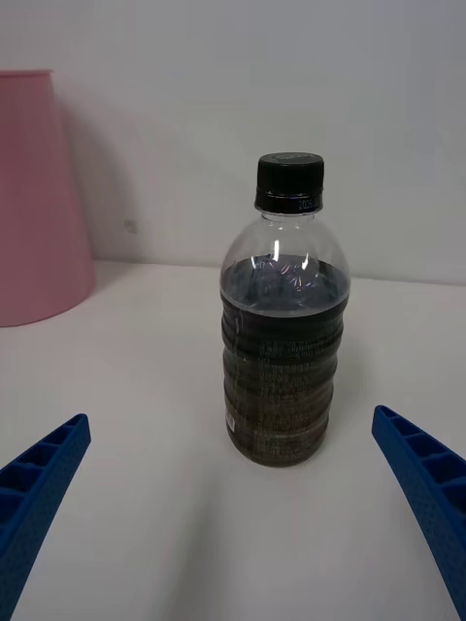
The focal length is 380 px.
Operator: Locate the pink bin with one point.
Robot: 35,194
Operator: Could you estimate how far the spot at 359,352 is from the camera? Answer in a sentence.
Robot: Along the camera's viewing axis, the spot at 359,352 is 34.1 cm out.
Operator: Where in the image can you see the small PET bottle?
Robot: 282,320
